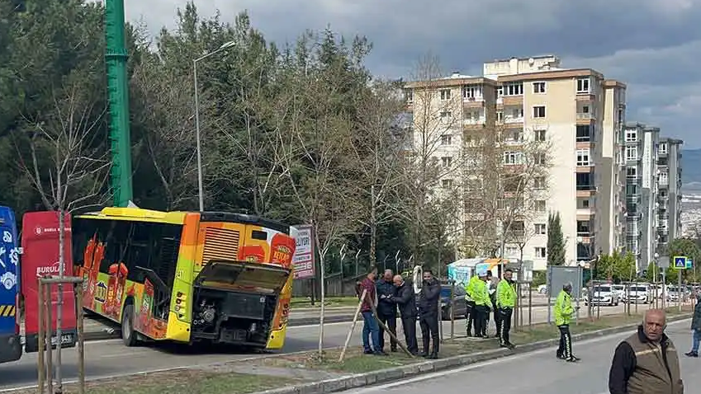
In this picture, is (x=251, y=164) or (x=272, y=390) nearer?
(x=272, y=390)

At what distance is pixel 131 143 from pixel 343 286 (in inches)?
859

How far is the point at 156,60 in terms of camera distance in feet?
169

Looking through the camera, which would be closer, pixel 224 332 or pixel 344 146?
pixel 224 332

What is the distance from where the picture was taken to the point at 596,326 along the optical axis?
112 ft

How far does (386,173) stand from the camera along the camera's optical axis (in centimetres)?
5030

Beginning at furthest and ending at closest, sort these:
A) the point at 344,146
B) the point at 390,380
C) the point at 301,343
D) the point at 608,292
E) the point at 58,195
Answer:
1. the point at 608,292
2. the point at 344,146
3. the point at 58,195
4. the point at 301,343
5. the point at 390,380

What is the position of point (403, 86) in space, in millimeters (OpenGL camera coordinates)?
(2900, 6101, -52254)

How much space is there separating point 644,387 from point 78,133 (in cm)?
3001

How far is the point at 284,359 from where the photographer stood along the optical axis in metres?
18.1

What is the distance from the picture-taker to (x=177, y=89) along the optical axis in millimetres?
45281

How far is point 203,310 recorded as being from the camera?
1943cm

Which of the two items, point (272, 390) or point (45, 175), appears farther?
point (45, 175)

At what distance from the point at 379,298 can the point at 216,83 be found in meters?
31.7

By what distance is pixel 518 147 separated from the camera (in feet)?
190

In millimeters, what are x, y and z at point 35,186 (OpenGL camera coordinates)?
(-10923, 359, -32537)

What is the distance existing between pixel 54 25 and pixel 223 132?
15.9 meters

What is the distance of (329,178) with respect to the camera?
49.9 meters

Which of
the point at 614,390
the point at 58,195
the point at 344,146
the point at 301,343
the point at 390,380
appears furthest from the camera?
the point at 344,146

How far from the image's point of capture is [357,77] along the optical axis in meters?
54.2

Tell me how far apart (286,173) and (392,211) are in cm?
656

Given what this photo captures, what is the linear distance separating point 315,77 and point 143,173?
14.7 m

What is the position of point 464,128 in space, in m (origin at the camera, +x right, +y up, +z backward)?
(6.84, 4.09, -57.08)
